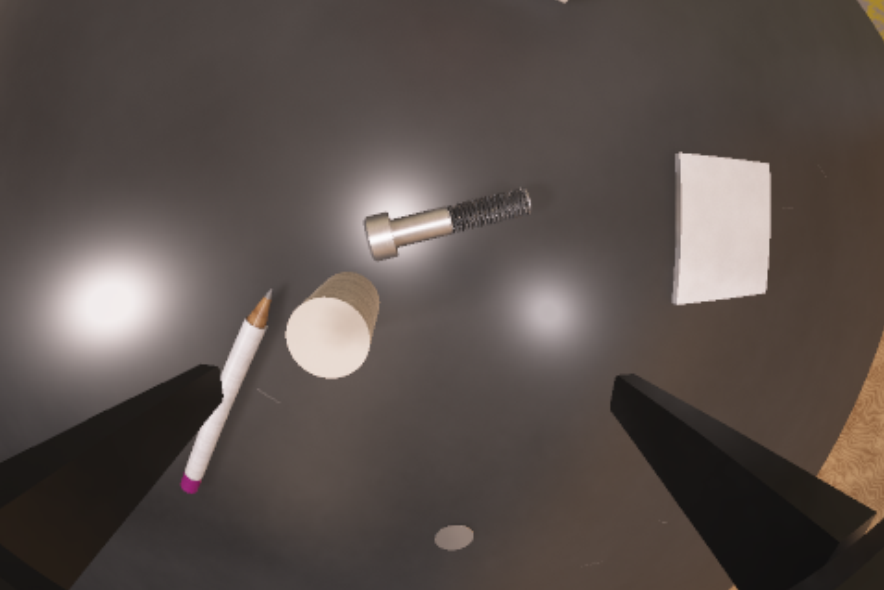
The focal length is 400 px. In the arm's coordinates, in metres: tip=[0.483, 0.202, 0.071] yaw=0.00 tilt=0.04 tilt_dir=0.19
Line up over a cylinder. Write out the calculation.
Cylinder: at (333, 326)
Where the gripper would land: (411, 314)
Gap right in the image ≈ -0.025 m
Gap up in the image ≈ 0.009 m (measured parallel to the ground, though from here the point appears below the landing spot)
Image right, in the arm's axes = (cos(yaw), sin(yaw)) = (cos(0.00), sin(0.00)) = (1.000, 0.000)
Image up, in the arm's axes = (-sin(yaw), cos(yaw)) = (0.000, 1.000)
Move = gap right × image right + gap up × image up = -0.025 × (1.000, 0.000) + 0.009 × (0.000, 1.000) = (-0.025, 0.009) m
Goal = tip + move = (0.483, 0.202) + (-0.025, 0.009) = (0.458, 0.211) m
Distance to move = √((-0.025)² + 0.009²) = 0.027 m
Lined up before the move (within 0.02 m)? 0.027 ≥ 0.02, so no
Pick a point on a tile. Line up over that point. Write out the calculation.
Tile: at (720, 228)
Where the gripper would land: (411, 314)
Gap right in the image ≈ 0.162 m
Gap up in the image ≈ 0.042 m
Image right, in the arm's axes = (cos(yaw), sin(yaw)) = (cos(0.00), sin(0.00)) = (1.000, 0.000)
Image up, in the arm's axes = (-sin(yaw), cos(yaw)) = (0.000, 1.000)
Move = gap right × image right + gap up × image up = 0.162 × (1.000, 0.000) + 0.042 × (0.000, 1.000) = (0.162, 0.042) m
Goal = tip + move = (0.483, 0.202) + (0.162, 0.042) = (0.645, 0.244) m
Distance to move = √(0.162² + 0.042²) = 0.167 m
Lined up before the move (within 0.02 m)? 0.167 ≥ 0.02, so no
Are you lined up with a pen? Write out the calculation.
Pen: at (230, 387)
Where the gripper would land: (411, 314)
Gap right in the image ≈ -0.082 m
Gap up in the image ≈ -0.036 m
Image right, in the arm's axes = (cos(yaw), sin(yaw)) = (cos(0.00), sin(0.00)) = (1.000, 0.000)
Image up, in the arm's axes = (-sin(yaw), cos(yaw)) = (0.000, 1.000)
Move = gap right × image right + gap up × image up = -0.082 × (1.000, 0.000) + (-0.036) × (0.000, 1.000) = (-0.082, -0.036) m
Goal = tip + move = (0.483, 0.202) + (-0.082, -0.036) = (0.401, 0.166) m
Distance to move = √((-0.082)² + (-0.036)²) = 0.090 m
Lined up (within 0.02 m)? 0.090 ≥ 0.02, so no
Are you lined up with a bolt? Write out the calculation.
Bolt: at (441, 222)
Where the gripper would land: (411, 314)
Gap right in the image ≈ 0.011 m
Gap up in the image ≈ 0.040 m
Image right, in the arm's axes = (cos(yaw), sin(yaw)) = (cos(0.00), sin(0.00)) = (1.000, 0.000)
Image up, in the arm's axes = (-sin(yaw), cos(yaw)) = (0.000, 1.000)
Move = gap right × image right + gap up × image up = 0.011 × (1.000, 0.000) + 0.040 × (0.000, 1.000) = (0.011, 0.040) m
Goal = tip + move = (0.483, 0.202) + (0.011, 0.040) = (0.494, 0.242) m
Distance to move = √(0.011² + 0.040²) = 0.041 m
Lined up (within 0.02 m)? 0.041 ≥ 0.02, so no
